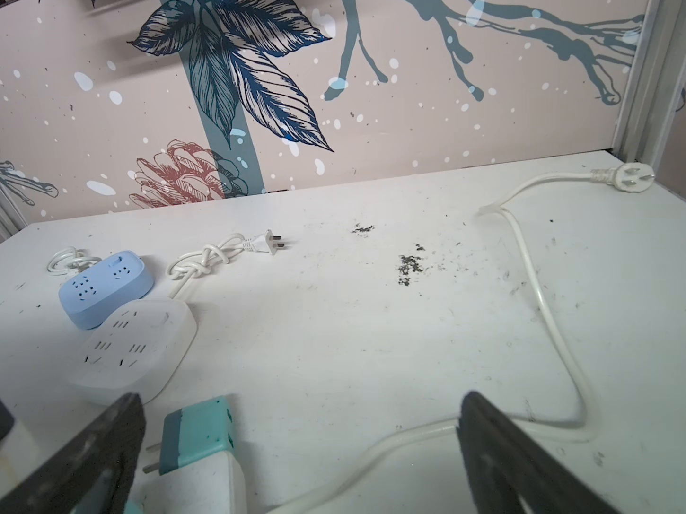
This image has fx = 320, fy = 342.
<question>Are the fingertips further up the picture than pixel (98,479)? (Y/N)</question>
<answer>Y.</answer>
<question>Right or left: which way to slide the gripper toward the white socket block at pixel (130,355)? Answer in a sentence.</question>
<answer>From the hand's current position, the white socket block at pixel (130,355) is to the left.</answer>
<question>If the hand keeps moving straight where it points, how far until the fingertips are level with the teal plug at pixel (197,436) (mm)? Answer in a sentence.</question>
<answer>Projected onto the approach axis, the distance from the fingertips to the teal plug at pixel (197,436) comes to 72 mm.</answer>
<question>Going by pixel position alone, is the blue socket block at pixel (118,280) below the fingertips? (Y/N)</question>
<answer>N.</answer>
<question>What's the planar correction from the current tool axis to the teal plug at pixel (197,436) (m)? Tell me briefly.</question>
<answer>Move 0.069 m left and 0.130 m down.</answer>
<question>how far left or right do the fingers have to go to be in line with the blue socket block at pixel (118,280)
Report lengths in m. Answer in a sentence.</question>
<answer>To line the gripper up with the blue socket block at pixel (118,280), it needs to move 0.223 m left.</answer>
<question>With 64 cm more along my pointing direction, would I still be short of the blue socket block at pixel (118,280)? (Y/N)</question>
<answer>N</answer>
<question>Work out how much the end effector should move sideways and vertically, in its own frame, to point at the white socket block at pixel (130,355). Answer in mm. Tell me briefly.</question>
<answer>Go 151 mm left and 139 mm down.</answer>
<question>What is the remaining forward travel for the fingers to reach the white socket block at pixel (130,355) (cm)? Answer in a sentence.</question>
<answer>Measured along the approach axis, the fingertips are short of the white socket block at pixel (130,355) by 14.6 cm.</answer>
